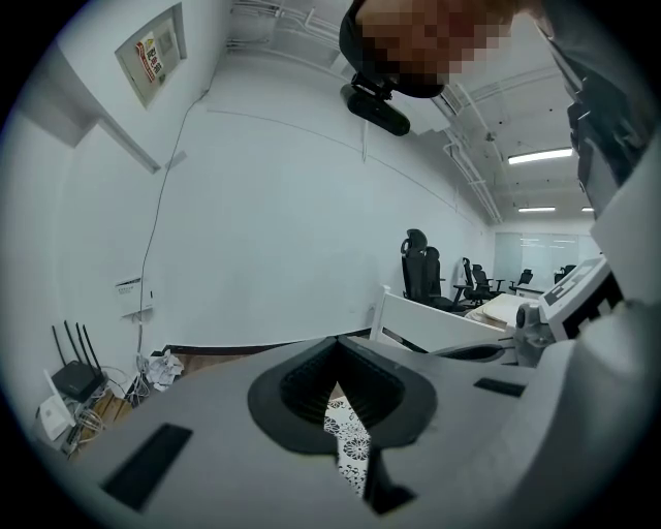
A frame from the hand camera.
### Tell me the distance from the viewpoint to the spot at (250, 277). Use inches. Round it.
roughly 43 in

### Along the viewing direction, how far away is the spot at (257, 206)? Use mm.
roughly 1061 mm

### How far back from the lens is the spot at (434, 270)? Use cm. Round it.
roughly 153 cm

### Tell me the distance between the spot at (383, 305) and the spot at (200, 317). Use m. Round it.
roughly 1.27 m

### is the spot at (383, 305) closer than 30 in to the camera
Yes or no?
yes

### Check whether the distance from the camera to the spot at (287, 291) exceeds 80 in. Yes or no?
no

